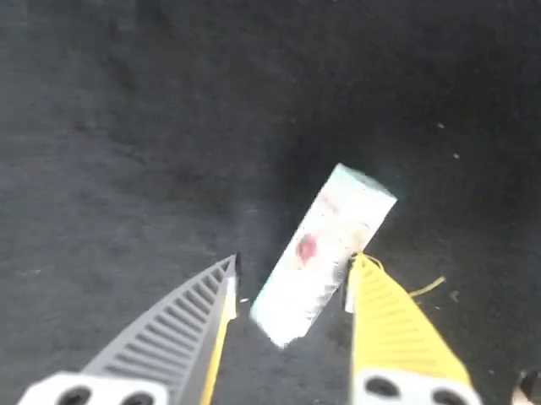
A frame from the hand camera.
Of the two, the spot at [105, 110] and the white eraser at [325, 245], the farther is the spot at [105, 110].
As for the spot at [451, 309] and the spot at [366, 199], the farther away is the spot at [451, 309].
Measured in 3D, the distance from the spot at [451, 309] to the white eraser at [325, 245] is 4.9 inches.
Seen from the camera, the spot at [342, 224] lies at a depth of 6.0 inches.
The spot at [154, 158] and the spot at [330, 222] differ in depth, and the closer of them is the spot at [330, 222].
